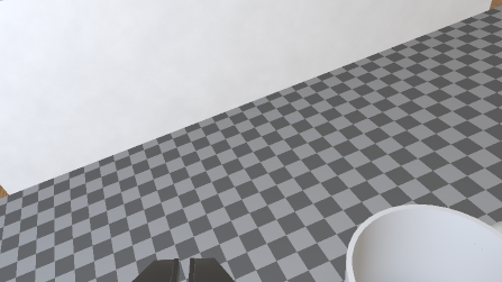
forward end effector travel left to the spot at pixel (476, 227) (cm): 5.6
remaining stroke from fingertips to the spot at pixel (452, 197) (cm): 18.2
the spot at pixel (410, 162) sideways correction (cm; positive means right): 21.5
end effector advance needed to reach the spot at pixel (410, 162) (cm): 22.8
